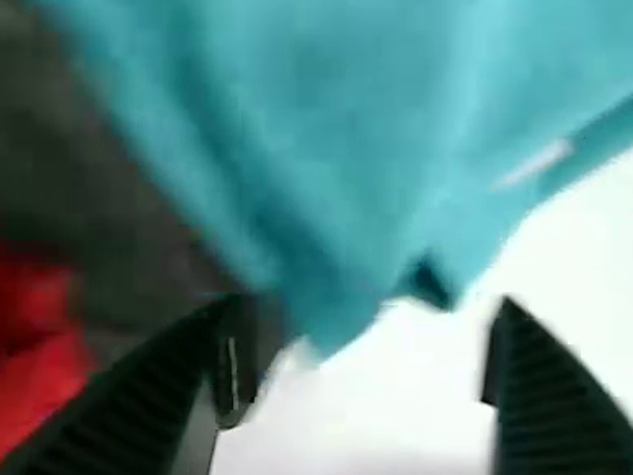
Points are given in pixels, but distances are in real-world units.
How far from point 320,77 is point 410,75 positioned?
1.8 cm

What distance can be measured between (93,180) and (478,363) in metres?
0.125

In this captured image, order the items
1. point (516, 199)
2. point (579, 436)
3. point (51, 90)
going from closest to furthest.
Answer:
1. point (579, 436)
2. point (51, 90)
3. point (516, 199)

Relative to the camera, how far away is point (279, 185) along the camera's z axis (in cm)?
14.8

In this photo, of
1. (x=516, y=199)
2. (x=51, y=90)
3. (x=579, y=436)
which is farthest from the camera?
(x=516, y=199)

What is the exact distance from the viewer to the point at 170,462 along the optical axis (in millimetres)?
93

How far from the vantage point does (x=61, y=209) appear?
0.140 metres

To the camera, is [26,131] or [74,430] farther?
[26,131]

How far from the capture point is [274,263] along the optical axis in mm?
161

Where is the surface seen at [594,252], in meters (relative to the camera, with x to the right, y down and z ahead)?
(0.073, 0.004, 0.196)

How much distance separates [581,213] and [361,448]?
0.317 ft

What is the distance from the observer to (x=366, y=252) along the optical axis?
0.497 feet

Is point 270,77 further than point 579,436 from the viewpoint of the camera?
Yes

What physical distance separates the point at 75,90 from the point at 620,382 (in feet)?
0.583

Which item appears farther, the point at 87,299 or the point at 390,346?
the point at 390,346

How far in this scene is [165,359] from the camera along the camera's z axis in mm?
112

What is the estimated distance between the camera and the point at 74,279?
5.85 inches

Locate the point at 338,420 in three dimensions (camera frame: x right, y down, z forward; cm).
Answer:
(0.6, 5.4, 22.0)

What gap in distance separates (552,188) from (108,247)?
0.104 m

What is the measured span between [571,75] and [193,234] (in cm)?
8.6

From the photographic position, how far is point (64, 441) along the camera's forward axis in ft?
0.307

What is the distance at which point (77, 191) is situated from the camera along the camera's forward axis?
140 mm

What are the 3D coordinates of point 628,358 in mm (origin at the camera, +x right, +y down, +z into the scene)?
(91, 35, 220)
